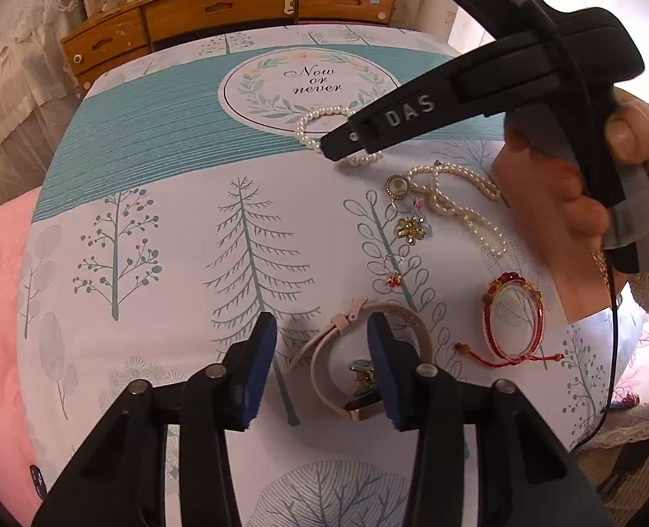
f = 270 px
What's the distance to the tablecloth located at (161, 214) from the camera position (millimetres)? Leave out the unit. 166
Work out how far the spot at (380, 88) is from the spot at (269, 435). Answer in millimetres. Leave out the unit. 322
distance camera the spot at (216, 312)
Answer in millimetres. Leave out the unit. 145
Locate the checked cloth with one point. no checked cloth in this image
